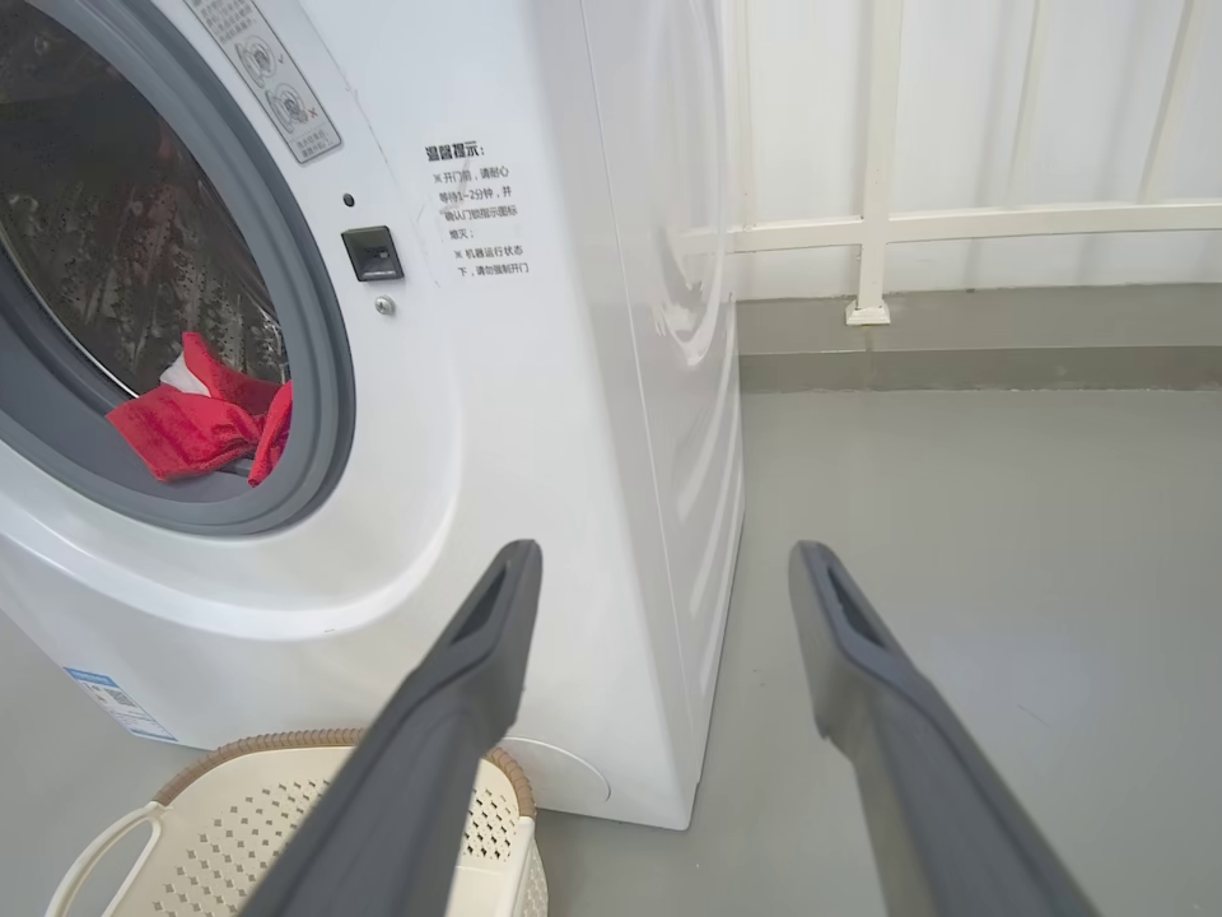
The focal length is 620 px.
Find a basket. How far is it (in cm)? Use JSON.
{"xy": [229, 810], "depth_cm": 43.0}
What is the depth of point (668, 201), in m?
0.32
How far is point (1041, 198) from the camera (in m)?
0.79
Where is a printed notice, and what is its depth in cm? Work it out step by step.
Location: (472, 182)
Endpoints: (465, 141), (494, 278)
Apparent size = √((494 − 465)² + (278 − 141)²) = 140 px
True size ≈ 4.4 cm
Depth = focal length × true size / apparent size = 620 × 4.4 / 140 = 19.5 cm
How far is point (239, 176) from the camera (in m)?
0.24
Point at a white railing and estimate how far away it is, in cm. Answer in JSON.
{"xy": [1157, 214], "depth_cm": 75.8}
